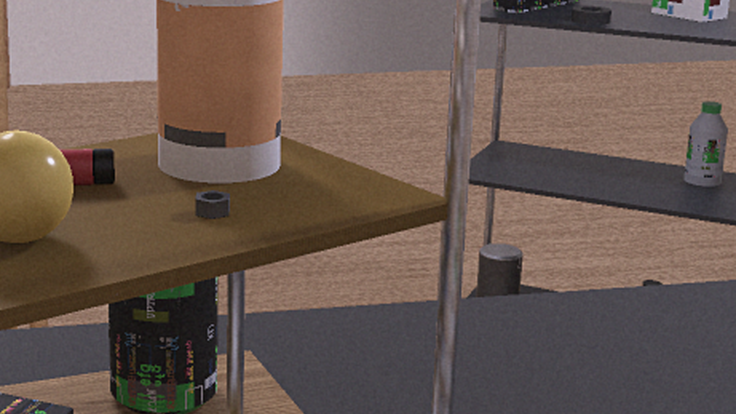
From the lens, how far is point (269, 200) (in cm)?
50.6

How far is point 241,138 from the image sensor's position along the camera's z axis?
52.2 cm

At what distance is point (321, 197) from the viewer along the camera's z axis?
513 millimetres

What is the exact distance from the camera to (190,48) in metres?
0.509

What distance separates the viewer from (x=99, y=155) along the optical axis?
0.509 meters

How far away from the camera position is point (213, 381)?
738 mm

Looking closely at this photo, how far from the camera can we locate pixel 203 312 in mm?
715
